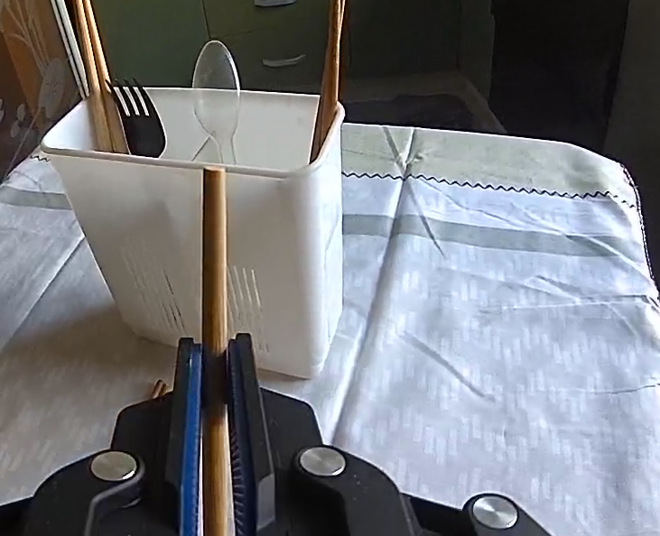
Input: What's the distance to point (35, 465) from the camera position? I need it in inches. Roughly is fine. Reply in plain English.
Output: Its depth is about 11 inches.
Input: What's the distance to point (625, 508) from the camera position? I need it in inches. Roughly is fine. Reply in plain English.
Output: Its depth is about 10 inches.
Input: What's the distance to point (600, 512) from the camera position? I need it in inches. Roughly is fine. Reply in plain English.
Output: Its depth is about 10 inches.
